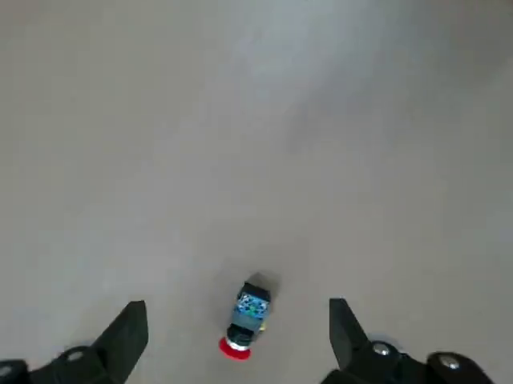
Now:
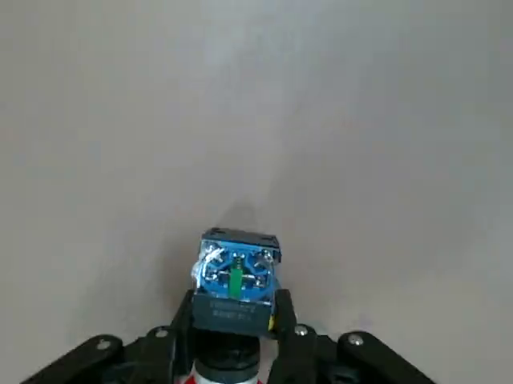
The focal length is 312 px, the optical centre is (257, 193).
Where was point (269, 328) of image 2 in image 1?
moved
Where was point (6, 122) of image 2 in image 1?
[181, 201]
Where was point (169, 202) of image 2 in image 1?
[252, 236]
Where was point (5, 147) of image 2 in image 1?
[180, 212]
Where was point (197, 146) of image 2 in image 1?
[265, 211]
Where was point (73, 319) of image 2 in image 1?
[209, 286]
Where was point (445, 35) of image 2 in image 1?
[393, 153]
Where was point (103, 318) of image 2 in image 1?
[222, 287]
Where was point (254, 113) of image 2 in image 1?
[292, 195]
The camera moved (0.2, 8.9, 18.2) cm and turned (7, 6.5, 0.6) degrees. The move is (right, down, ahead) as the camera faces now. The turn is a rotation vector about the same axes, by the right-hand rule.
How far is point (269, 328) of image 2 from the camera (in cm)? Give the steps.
Match in image 1: it moved, so can't triangulate
Depth by eye ~ 12.4 cm
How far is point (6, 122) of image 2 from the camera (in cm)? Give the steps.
Match in image 1: (181, 201)
Lens distortion: small
Without the rotation = (181, 201) rotated by (-7, -6.5, -0.6) degrees = (141, 241)
Disparity in x = 141 - 6 = 135 px
Pixels from centre = 141 - 257 = -116 px
Depth = (focal length * move right - pixels from centre * move ahead) / disparity = (312 * 0.2 - (-116) * 18.2) / 135 = (62.4 - (-2111.2)) / 135 = 2173.6 / 135 = 16.1 cm
